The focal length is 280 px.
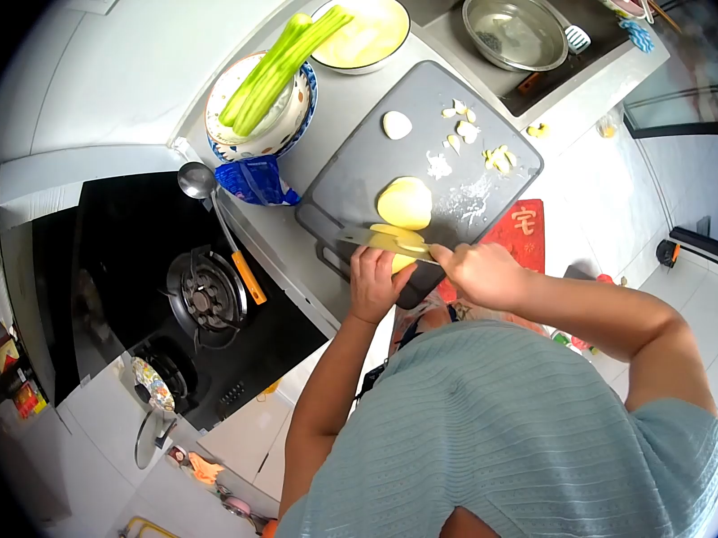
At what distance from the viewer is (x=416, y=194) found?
0.424 meters

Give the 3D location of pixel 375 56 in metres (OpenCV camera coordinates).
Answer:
(0.018, -0.353, 0.355)

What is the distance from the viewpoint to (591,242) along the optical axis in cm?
106.7

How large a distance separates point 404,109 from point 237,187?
31.1cm

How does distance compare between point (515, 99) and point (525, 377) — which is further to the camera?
point (515, 99)

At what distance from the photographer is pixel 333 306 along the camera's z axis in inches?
21.93

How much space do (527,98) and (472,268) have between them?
55.6 centimetres

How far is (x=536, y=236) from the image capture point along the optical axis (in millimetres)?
1148

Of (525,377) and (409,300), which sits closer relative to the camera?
(525,377)

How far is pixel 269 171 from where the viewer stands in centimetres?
39.9

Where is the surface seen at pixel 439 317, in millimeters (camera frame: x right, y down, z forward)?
(136, 82, 449)

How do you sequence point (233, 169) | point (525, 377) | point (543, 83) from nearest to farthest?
1. point (525, 377)
2. point (233, 169)
3. point (543, 83)

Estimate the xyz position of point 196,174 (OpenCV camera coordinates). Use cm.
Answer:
(-33.3, -19.3, 46.7)

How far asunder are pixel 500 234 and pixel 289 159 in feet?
3.581

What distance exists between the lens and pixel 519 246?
3.905ft

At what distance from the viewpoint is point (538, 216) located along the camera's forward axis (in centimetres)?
111.8

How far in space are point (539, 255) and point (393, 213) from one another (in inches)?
44.21

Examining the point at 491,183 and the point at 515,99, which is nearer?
the point at 491,183

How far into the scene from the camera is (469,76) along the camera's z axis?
0.374 m

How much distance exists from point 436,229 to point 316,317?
300 mm

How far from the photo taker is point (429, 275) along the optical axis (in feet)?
1.586

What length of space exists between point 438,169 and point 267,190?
0.290m

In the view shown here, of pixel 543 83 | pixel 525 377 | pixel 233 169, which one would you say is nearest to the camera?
pixel 525 377
